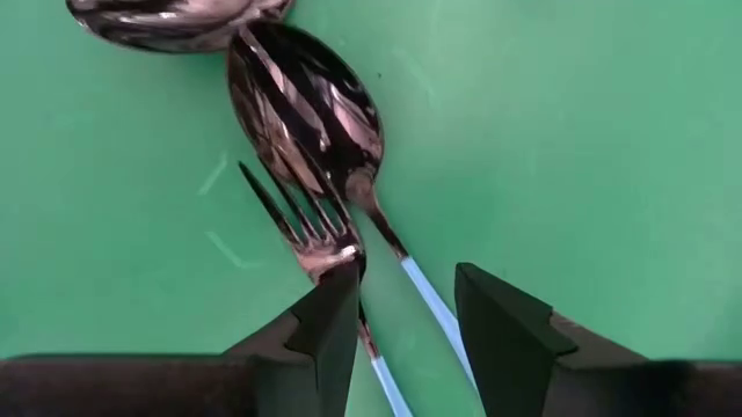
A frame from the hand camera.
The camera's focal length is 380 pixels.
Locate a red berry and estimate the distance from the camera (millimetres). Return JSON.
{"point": null, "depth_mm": null}
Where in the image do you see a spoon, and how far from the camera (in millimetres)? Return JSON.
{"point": [304, 110], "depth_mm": 121}
